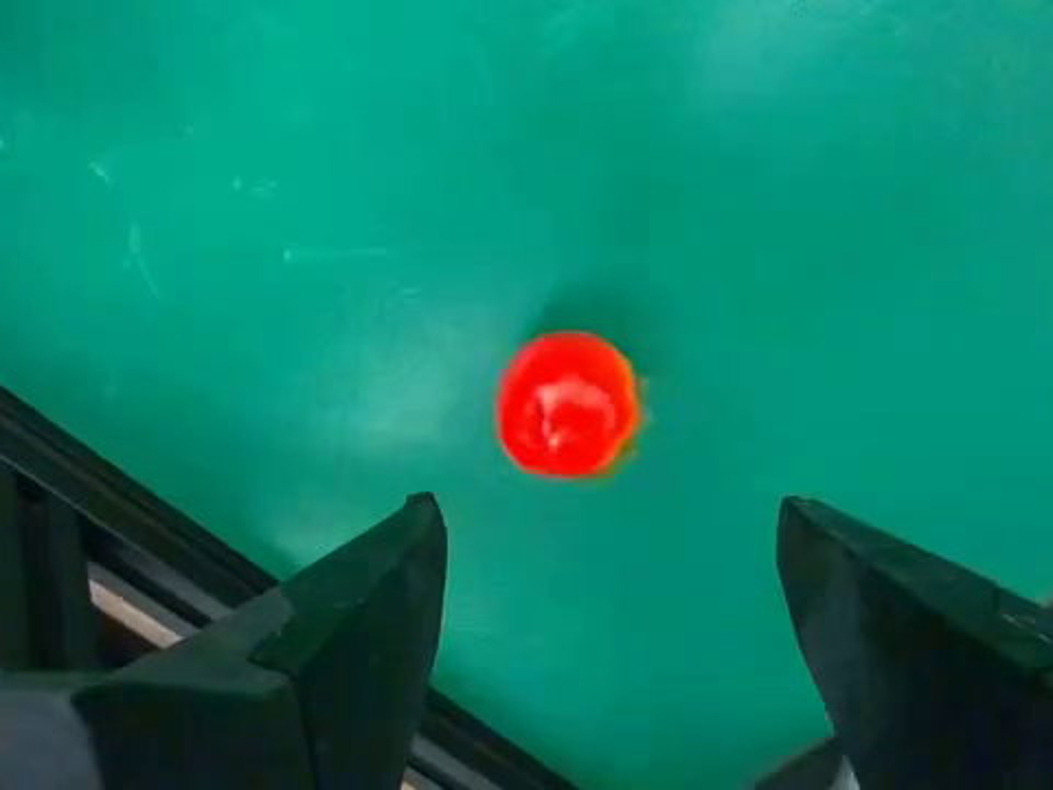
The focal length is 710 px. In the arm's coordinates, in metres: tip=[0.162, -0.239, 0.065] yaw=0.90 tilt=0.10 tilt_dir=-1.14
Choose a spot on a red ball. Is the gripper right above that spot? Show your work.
Red ball: at (567, 404)
Going straight down, the gripper lands at: (609, 412)
Error right in the picture ≈ -0.008 m
Error up in the picture ≈ 0.001 m
Picture right, in the arm's axes = (cos(yaw), sin(yaw)) = (cos(0.90), sin(0.90)) = (0.622, 0.783)
Picture up, in the arm's axes = (-sin(yaw), cos(yaw)) = (-0.783, 0.622)
Move = error right × picture right + error up × picture up = -0.008 × (0.622, 0.783) + 0.001 × (-0.783, 0.622) = (-0.006, -0.006) m
New position = tip + move = (0.162, -0.239) + (-0.006, -0.006) = (0.156, -0.245) m
Distance to move = √((-0.006)² + (-0.006)²) = 0.008 m
Lined up (within 0.02 m)? 0.008 < 0.02, so yes
